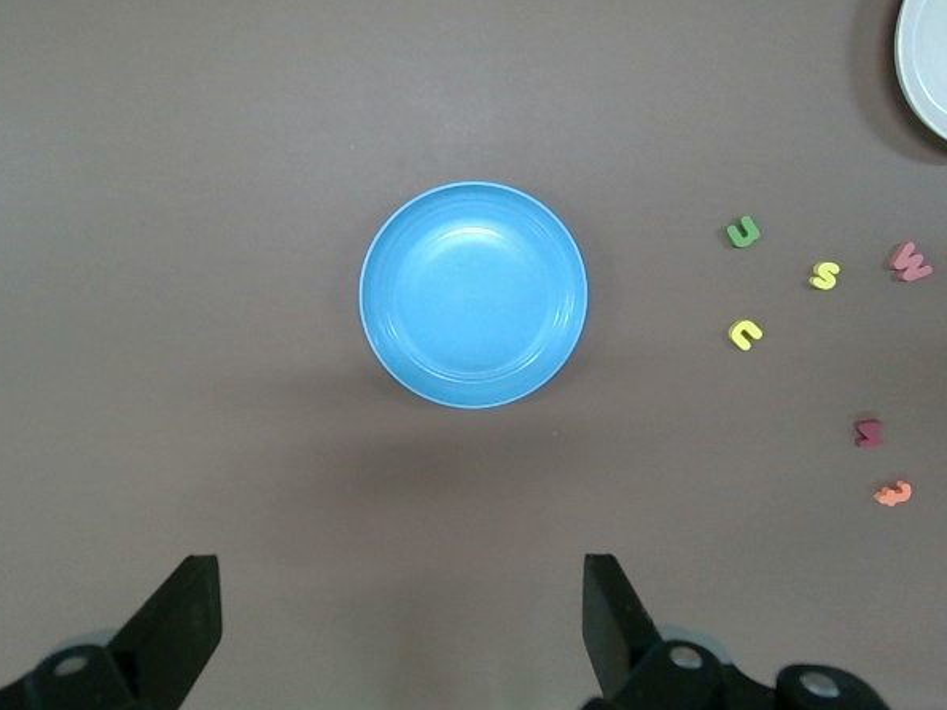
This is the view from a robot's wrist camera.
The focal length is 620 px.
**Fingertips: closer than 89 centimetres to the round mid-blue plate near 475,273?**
Yes.

